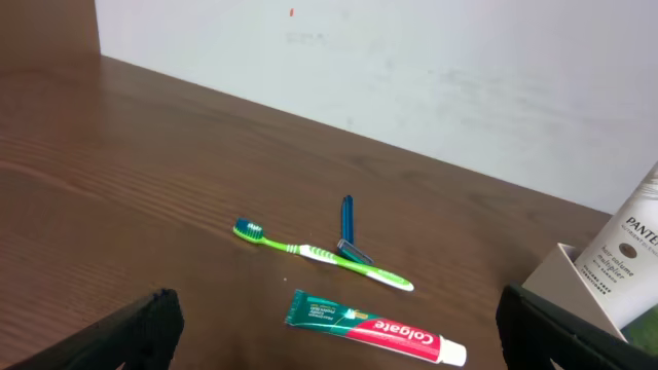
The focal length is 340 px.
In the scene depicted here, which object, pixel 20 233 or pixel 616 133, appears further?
pixel 616 133

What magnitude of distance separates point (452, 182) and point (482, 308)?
26.0 centimetres

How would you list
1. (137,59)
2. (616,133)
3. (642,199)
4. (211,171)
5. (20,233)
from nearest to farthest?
(642,199) < (20,233) < (211,171) < (616,133) < (137,59)

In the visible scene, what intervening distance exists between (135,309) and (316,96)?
553mm

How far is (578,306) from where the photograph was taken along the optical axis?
0.257m

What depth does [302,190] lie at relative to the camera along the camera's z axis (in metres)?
0.427

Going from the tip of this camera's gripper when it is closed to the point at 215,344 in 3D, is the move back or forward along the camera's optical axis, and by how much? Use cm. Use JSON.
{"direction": "forward", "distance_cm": 14.2}

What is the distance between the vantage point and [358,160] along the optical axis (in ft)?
1.744

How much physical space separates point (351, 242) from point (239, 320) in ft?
0.477

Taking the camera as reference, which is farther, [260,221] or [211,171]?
[211,171]

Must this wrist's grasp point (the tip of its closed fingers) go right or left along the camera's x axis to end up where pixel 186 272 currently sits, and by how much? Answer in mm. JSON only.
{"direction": "left", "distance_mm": 122}

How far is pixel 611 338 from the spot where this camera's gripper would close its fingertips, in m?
0.063

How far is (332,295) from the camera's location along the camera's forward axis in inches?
11.84

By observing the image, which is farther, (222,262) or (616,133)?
(616,133)

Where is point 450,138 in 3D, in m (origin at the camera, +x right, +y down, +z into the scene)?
(0.211, -0.085, 0.589)

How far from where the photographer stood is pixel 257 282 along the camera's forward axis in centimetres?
29.3

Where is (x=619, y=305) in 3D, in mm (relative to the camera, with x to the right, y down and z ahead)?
(210, 87, 241)

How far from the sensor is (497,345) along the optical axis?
29.9 cm

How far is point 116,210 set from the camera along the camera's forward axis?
0.321 metres

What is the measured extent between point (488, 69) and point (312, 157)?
312mm

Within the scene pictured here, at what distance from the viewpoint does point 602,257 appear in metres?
0.256

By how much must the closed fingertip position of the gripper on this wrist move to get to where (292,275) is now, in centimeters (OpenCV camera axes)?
(-3.5, 4.9, 21.2)

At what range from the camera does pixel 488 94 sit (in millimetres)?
540

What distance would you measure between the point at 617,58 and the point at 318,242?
20.21 inches

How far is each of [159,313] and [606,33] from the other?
0.633 m

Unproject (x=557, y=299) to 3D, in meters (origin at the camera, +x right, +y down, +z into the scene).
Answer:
(0.192, 0.096, 0.280)

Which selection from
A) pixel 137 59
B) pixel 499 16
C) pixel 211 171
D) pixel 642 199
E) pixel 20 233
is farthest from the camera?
pixel 137 59
